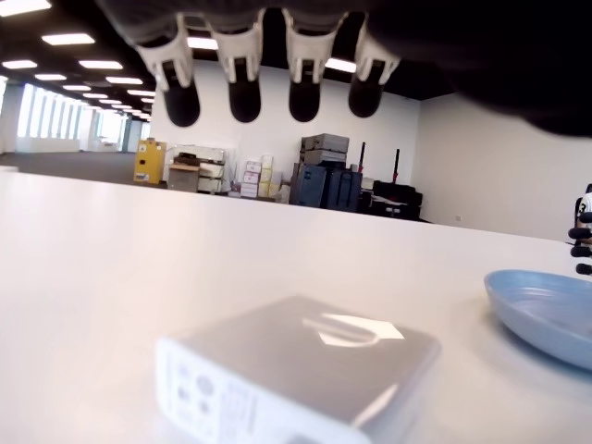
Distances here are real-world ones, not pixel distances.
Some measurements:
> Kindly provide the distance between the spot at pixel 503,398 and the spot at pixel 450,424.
3.4 cm.
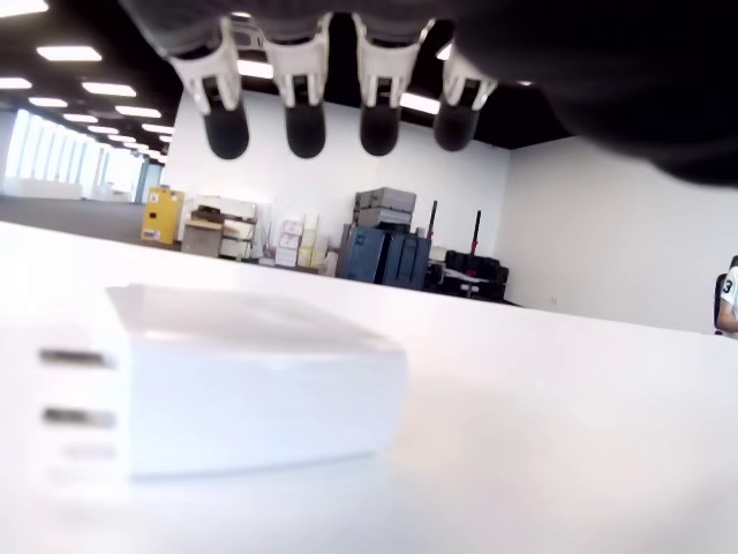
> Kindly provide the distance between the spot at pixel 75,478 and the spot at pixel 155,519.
2.1 cm.
